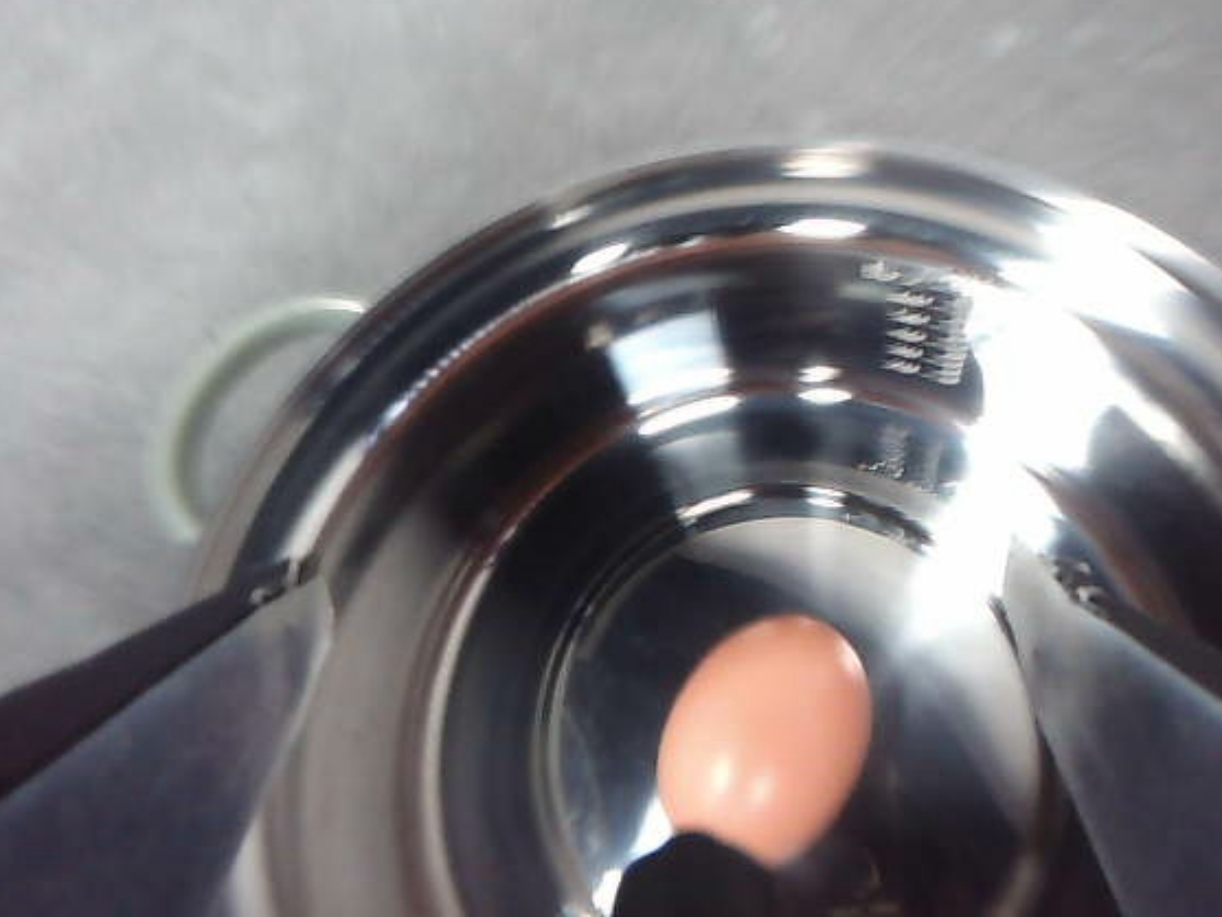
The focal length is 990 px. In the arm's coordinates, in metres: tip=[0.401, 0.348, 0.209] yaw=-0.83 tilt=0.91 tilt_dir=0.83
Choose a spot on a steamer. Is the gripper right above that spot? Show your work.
Steamer: pixel (922, 369)
Spot straight below the gripper: (718, 731)
Offset right in the image ≈ 0.053 m
Offset up in the image ≈ 0.086 m
Image right, in the arm's axes = (cos(yaw), sin(yaw)) = (cos(-0.83), sin(-0.83)) = (0.675, -0.738)
Image up, in the arm's axes = (-sin(yaw), cos(yaw)) = (0.738, 0.675)
Move = offset right × image right + offset up × image up = 0.053 × (0.675, -0.738) + 0.086 × (0.738, 0.675) = (0.099, 0.019) m
Goal = tip + move = (0.401, 0.348) + (0.099, 0.019) = (0.500, 0.367) m
Distance to move = √(0.099² + 0.019²) = 0.101 m
Lined up (within 0.02 m)? 0.101 ≥ 0.02, so no
